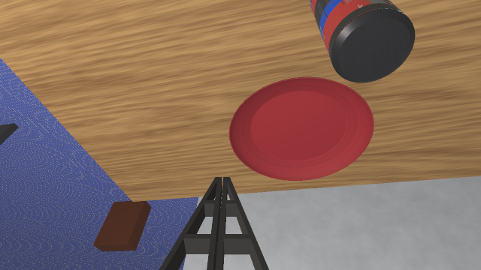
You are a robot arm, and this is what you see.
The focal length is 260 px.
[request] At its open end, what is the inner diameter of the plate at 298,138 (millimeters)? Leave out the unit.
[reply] 206
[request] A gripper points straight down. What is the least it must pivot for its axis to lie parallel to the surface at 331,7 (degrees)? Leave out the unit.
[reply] 0
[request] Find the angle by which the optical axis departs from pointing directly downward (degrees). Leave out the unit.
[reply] 44
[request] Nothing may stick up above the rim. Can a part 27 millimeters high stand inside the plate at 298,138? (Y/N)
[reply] N
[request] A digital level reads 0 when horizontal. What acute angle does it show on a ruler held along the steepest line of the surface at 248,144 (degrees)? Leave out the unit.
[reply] 23
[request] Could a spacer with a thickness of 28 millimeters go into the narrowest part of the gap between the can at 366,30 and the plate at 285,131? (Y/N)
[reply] Y
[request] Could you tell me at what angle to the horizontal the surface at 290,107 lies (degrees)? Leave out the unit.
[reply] 0
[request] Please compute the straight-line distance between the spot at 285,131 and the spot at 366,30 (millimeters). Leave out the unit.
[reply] 248
